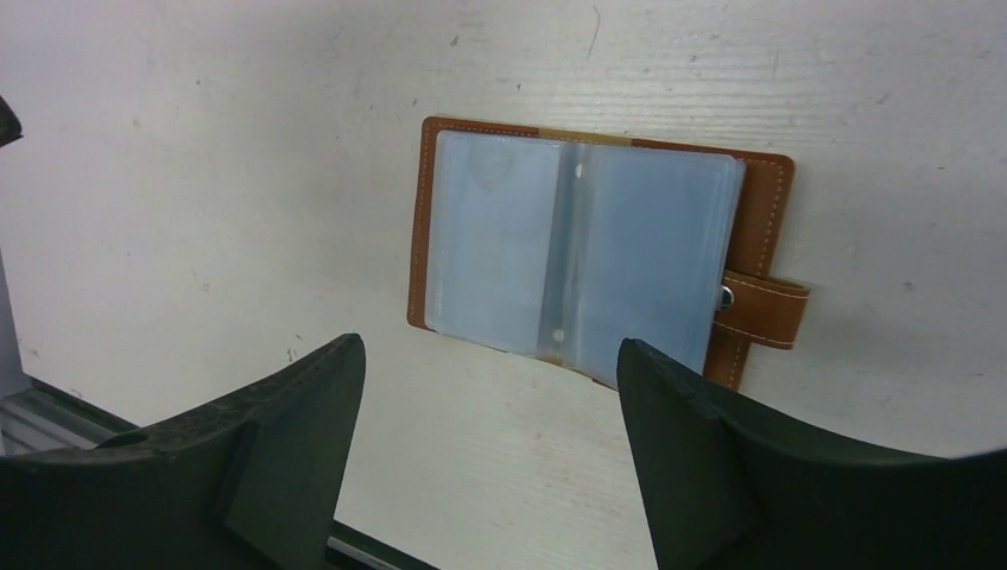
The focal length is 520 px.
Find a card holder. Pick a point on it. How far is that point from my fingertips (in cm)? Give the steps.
Where the fingertips would meet: at (489, 347), depth ≈ 14.9 cm
Card holder: at (526, 238), depth ≈ 22.4 cm
Forward = object depth − fingertip depth = 22.4 − 14.9 = 7.5 cm
Right of the fingertips ≈ 1.5 cm
Down from the fingertips ≈ -3.8 cm
Distance = √(forward² + right² + down²) = √(7.5² + 1.5² + (-3.8)²) = 8.5 cm
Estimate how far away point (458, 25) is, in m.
0.23
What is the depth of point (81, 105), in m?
0.37
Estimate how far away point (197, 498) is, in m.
0.07
